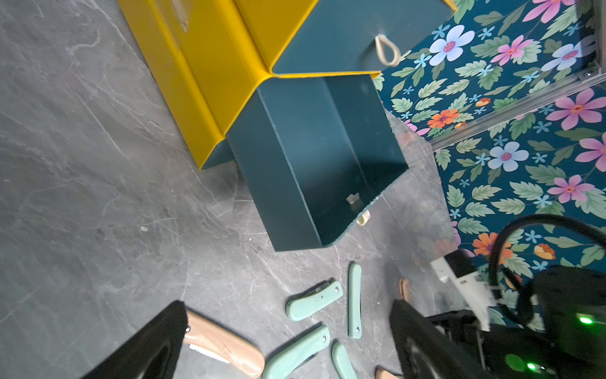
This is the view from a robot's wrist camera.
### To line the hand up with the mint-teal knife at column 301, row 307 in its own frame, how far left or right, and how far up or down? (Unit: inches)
right by 0.4 inches and down by 5.9 inches

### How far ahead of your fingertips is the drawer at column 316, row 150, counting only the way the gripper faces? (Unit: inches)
7.4 inches

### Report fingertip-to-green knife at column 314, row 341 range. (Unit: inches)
8.0 inches

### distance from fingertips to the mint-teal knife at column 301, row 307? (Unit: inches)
7.3 inches

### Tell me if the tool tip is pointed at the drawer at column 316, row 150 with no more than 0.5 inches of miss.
no

